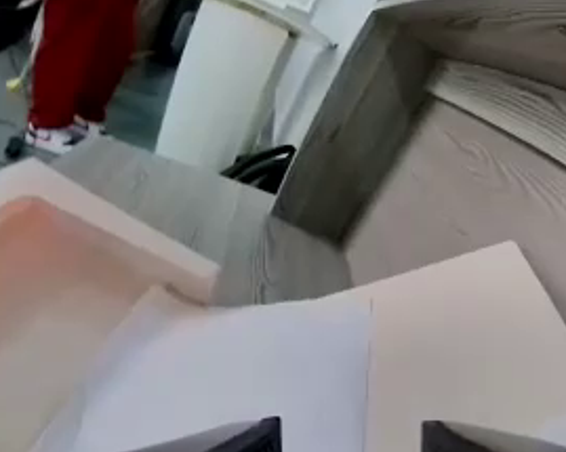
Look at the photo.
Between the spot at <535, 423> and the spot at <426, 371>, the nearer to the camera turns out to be the spot at <535, 423>.
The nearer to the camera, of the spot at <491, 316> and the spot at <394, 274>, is the spot at <491, 316>.
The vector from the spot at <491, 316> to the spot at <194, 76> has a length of 1107 millimeters.
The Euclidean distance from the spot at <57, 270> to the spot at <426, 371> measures 322 millimeters.
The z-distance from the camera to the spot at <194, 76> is 1027 millimeters.
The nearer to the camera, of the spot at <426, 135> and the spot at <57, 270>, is the spot at <57, 270>.
